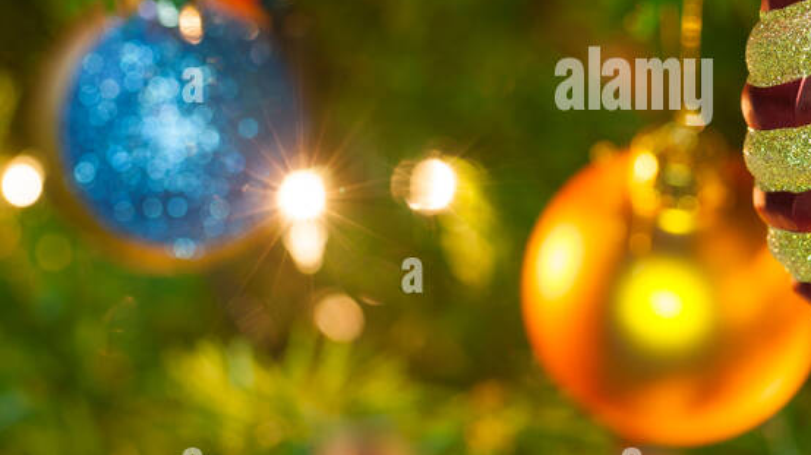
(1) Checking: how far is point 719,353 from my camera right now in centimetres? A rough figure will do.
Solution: 46
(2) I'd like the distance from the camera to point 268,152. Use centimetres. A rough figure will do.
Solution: 49
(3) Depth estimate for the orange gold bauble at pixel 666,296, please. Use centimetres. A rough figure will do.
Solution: 46
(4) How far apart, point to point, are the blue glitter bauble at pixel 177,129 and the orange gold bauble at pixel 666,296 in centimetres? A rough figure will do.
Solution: 11
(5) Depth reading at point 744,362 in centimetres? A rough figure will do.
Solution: 46
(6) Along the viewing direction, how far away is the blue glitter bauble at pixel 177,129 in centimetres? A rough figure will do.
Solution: 49
